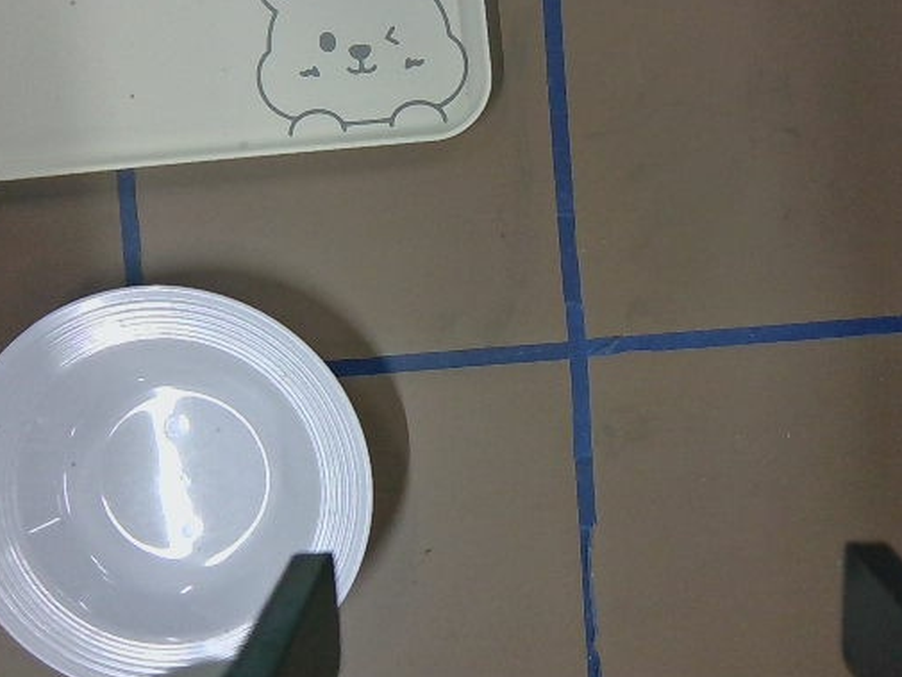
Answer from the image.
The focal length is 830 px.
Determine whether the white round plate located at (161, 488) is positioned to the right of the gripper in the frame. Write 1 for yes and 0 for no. 0
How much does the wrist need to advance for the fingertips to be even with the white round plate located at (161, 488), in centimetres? 29.7cm
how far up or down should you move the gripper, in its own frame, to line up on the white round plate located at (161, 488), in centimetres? 10.1cm down
